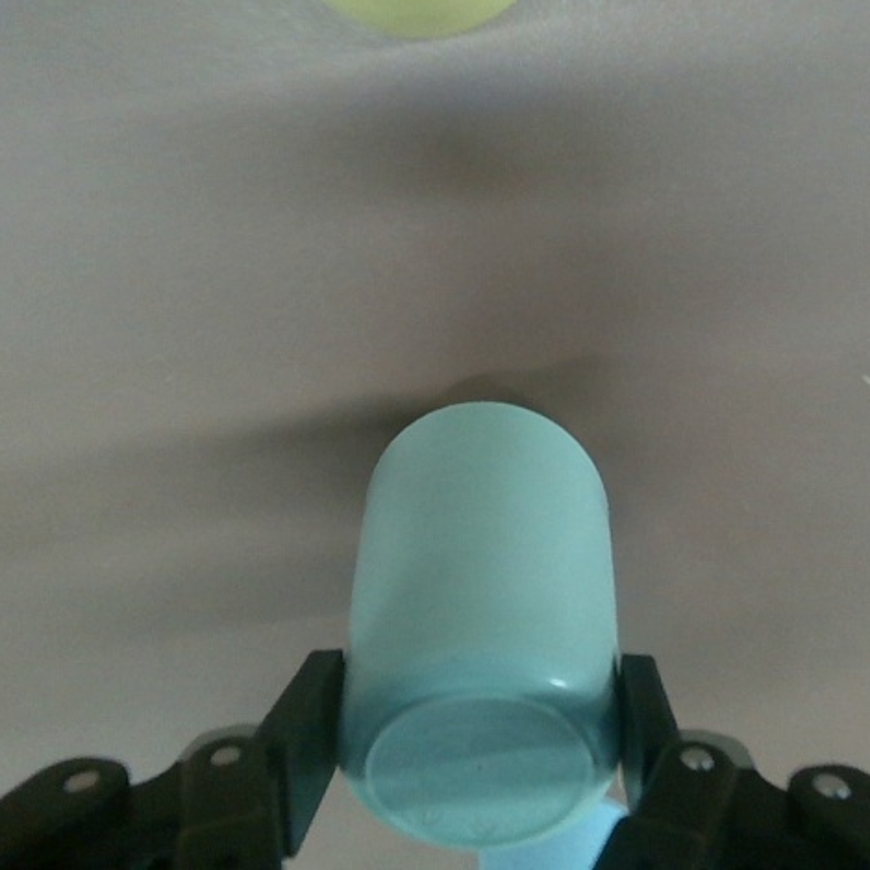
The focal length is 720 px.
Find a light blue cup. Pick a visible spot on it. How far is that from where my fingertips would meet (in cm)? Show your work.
Where the fingertips would meet: at (486, 689), depth ≈ 16.4 cm
Light blue cup: at (478, 717), depth ≈ 13.1 cm
Ahead = object depth − fingertip depth = 13.1 − 16.4 = -3.3 cm
Right of the fingertips ≈ 0.1 cm
Down from the fingertips ≈ -0.7 cm
Distance = √(ahead² + right² + down²) = √((-3.3)² + 0.1² + (-0.7)²) = 3.4 cm
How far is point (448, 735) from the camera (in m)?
0.132
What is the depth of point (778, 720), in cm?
30.3
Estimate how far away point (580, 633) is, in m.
0.142
